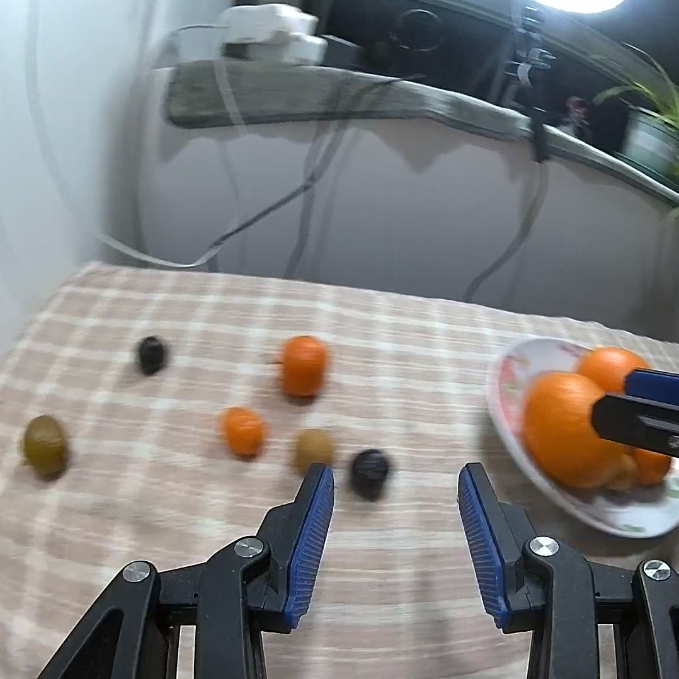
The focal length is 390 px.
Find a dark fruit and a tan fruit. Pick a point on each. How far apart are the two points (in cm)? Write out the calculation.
Dark fruit: pixel (370, 472), depth ≈ 19.2 cm
Tan fruit: pixel (314, 450), depth ≈ 19.3 cm
Difference across the image ≈ 3.1 cm
Depth difference = 19.3 - 19.2 = 0.1 cm
Total distance = √(difference across the image² + depth difference²) = √(3.1² + 0.1²) = 3.1 cm
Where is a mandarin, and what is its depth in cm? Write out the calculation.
Pixel: (303, 365)
Edge pixels: (295, 400), (308, 336)
Apparent size = √((308 - 295)² + (400 - 336)²) = 65 px
Physical size ≈ 4.0 cm
Distance from the camera = focal length × physical size / apparent size = 390 × 4.0 / 65 = 24.0 cm
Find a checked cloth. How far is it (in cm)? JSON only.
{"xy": [341, 649], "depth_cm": 13.6}
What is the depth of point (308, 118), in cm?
35.5
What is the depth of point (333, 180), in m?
0.420
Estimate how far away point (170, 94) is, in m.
0.295
